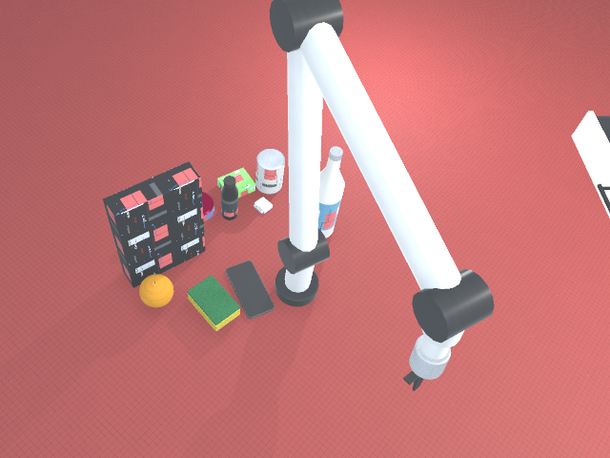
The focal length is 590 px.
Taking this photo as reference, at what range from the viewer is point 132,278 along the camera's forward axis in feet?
4.561

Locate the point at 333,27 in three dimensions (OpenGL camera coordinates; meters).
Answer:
(0.044, 0.314, -0.924)

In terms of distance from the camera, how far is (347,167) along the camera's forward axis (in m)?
1.715

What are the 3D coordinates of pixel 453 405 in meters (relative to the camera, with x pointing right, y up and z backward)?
(0.336, -0.400, -1.343)

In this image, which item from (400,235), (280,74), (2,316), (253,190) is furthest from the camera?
(280,74)

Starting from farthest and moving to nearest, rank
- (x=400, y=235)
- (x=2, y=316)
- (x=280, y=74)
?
(x=280, y=74) → (x=2, y=316) → (x=400, y=235)

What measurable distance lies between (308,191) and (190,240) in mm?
399

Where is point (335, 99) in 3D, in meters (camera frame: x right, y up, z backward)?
(0.046, 0.196, -0.900)

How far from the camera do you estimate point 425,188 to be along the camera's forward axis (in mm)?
1702

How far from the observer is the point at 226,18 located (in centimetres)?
204.1

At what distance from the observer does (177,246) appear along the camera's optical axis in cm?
140.8

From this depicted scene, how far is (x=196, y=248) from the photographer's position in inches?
57.81

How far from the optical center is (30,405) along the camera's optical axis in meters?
1.244

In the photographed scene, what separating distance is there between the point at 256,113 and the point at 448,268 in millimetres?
1079

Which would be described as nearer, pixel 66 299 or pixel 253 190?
pixel 66 299

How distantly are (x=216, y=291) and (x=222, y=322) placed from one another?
76 mm

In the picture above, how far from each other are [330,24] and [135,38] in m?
1.213

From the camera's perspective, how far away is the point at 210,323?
1.385 meters

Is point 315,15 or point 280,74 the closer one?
point 315,15

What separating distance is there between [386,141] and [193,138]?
0.944 m

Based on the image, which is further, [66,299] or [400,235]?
[66,299]

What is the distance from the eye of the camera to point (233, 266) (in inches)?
58.20

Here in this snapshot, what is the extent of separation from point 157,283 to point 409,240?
0.697 metres
